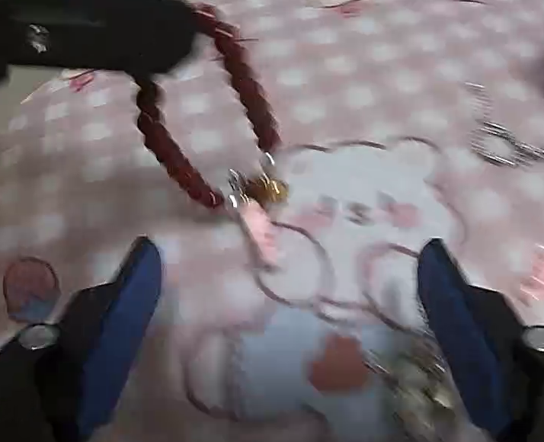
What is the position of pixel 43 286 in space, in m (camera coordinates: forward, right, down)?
(0.167, -0.088, 0.029)

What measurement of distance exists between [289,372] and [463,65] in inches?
6.48

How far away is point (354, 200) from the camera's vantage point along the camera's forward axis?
0.18m

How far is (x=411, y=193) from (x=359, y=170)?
0.02 m

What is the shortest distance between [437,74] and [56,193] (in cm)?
18.4

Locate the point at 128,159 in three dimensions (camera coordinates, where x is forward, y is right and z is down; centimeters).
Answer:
(19.8, -6.3, -2.5)

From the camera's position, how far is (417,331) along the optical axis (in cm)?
14.7

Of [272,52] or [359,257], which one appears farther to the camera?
[272,52]

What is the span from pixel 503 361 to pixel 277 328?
0.09 metres

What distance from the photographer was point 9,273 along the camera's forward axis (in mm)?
171

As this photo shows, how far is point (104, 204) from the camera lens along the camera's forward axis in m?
0.19

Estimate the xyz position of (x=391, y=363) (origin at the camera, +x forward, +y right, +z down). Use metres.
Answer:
(0.142, 0.037, 0.046)

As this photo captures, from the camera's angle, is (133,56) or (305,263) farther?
(305,263)

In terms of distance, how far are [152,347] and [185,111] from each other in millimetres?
111

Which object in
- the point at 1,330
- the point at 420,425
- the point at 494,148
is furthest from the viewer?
the point at 494,148

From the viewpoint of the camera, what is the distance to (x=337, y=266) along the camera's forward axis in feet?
0.53

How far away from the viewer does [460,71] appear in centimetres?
20.6

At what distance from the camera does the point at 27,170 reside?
201 mm

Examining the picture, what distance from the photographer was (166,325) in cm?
15.6

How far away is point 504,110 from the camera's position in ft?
0.62

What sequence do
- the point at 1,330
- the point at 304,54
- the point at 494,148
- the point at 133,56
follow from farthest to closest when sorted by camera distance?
1. the point at 304,54
2. the point at 494,148
3. the point at 1,330
4. the point at 133,56

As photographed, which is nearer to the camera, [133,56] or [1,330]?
[133,56]

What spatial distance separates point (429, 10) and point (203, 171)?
0.514 feet
